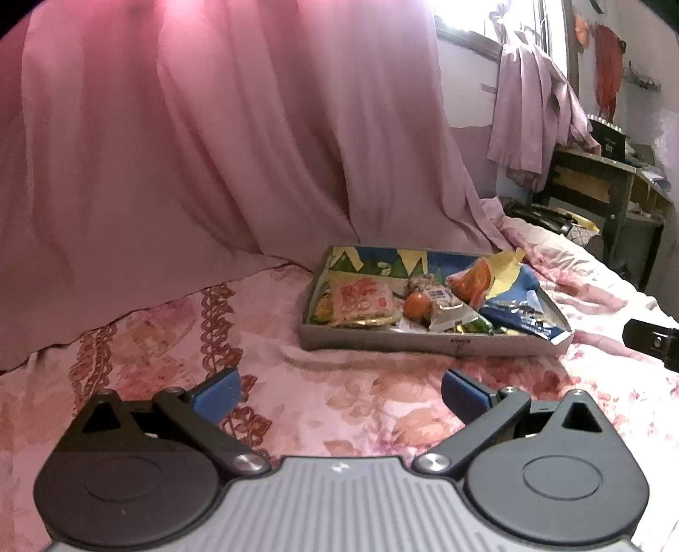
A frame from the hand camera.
The point at (161, 319) appears at a camera distance of 37cm.
The point at (313, 213) appears at a camera distance of 60cm.
The point at (592, 286) appears at a camera distance of 43cm.
The point at (186, 69) appears at a camera distance of 34cm.
The point at (133, 305) appears at a camera distance of 38cm.
